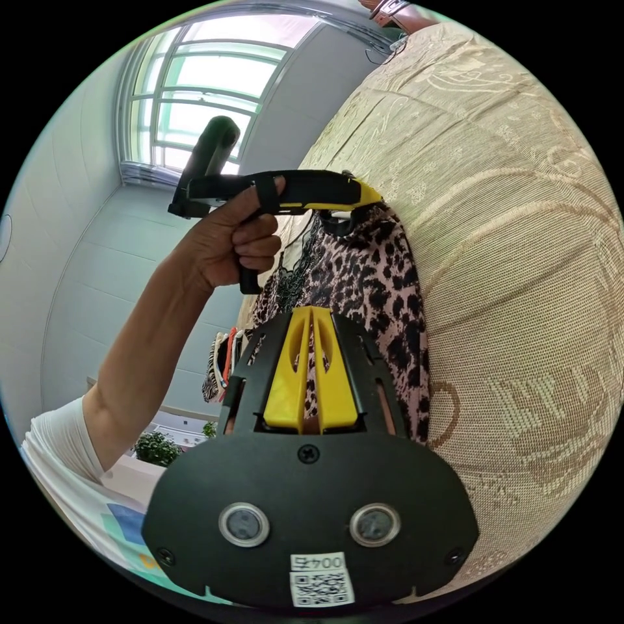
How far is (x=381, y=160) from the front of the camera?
252 mm

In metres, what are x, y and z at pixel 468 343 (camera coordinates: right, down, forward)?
(0.114, 0.020, 0.103)

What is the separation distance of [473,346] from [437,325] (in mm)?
36

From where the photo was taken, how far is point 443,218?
139 mm

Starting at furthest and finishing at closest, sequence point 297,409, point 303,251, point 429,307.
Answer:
point 303,251 → point 429,307 → point 297,409

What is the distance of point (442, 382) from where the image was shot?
0.113m

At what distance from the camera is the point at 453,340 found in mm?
115

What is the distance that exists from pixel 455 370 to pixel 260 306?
0.703m

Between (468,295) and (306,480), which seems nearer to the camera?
(306,480)

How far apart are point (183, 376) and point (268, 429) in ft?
7.417

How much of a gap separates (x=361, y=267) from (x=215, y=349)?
1123 millimetres

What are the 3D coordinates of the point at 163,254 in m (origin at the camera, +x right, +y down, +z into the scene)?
(-1.995, -0.828, 1.827)

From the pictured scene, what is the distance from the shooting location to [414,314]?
0.492 ft

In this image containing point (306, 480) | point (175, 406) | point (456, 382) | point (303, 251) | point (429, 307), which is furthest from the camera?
point (175, 406)

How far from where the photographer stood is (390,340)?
0.168 meters

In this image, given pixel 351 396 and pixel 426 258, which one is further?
pixel 426 258

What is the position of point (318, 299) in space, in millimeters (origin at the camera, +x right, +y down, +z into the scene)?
(10, -32, 340)

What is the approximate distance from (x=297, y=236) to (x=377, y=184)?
376mm

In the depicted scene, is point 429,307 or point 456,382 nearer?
point 456,382

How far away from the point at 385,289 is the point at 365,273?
0.048m

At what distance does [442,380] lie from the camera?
114 millimetres

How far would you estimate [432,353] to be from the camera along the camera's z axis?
0.421 feet

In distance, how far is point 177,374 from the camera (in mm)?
1635
